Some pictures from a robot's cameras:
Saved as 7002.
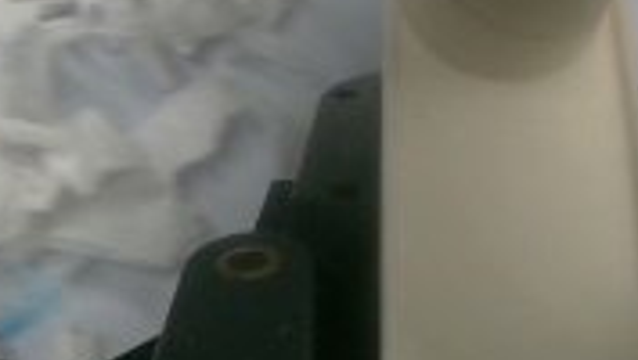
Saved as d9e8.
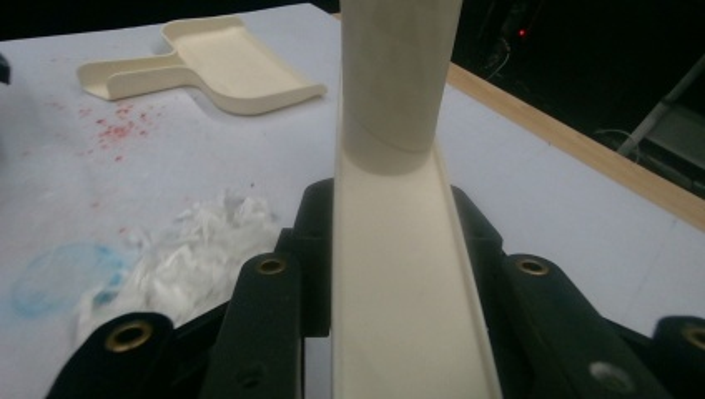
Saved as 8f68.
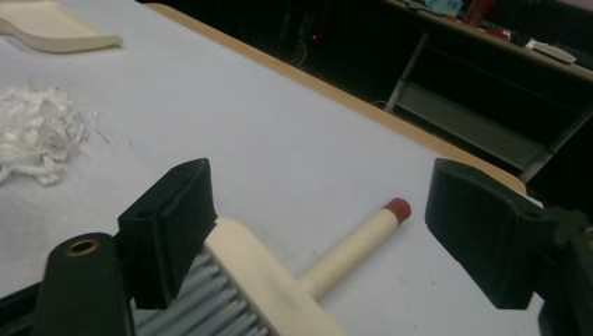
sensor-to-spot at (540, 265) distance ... 0.065 meters
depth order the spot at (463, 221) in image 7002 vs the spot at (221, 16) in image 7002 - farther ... The spot at (221, 16) in image 7002
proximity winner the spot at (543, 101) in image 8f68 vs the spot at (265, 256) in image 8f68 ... The spot at (265, 256) in image 8f68
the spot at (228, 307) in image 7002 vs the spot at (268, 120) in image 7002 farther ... The spot at (268, 120) in image 7002
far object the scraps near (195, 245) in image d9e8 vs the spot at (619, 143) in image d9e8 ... The spot at (619, 143) in image d9e8
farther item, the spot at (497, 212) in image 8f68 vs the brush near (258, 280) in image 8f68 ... The brush near (258, 280) in image 8f68
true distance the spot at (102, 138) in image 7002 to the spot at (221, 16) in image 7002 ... 0.036 meters
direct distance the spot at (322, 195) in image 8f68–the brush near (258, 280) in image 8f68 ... 0.126 meters
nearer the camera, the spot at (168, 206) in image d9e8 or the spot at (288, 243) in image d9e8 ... The spot at (288, 243) in image d9e8
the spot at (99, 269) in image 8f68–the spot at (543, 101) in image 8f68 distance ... 1.694 meters
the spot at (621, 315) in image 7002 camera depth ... 0.073 meters
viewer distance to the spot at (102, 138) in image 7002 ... 0.150 meters
